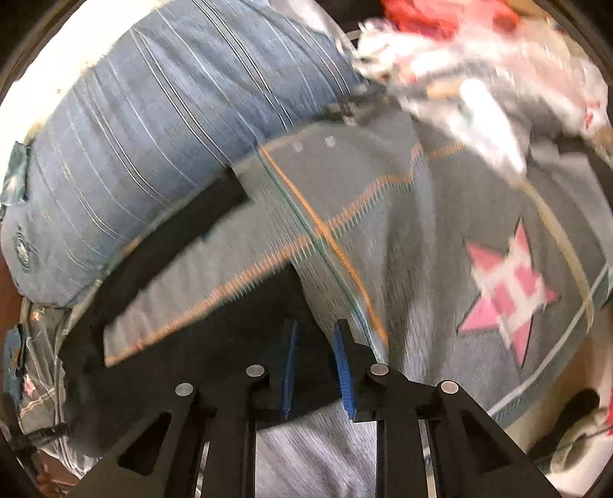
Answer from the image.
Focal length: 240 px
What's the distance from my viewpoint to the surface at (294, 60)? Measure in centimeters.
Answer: Approximately 31.3 cm.
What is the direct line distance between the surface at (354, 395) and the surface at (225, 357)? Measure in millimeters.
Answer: Approximately 115 mm.
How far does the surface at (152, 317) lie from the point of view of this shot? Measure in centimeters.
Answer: Approximately 20.1 cm.
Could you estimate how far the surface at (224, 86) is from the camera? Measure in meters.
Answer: Approximately 0.313 m.
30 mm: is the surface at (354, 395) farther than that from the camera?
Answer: Yes.
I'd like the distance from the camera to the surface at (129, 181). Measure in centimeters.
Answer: Approximately 35.3 cm.
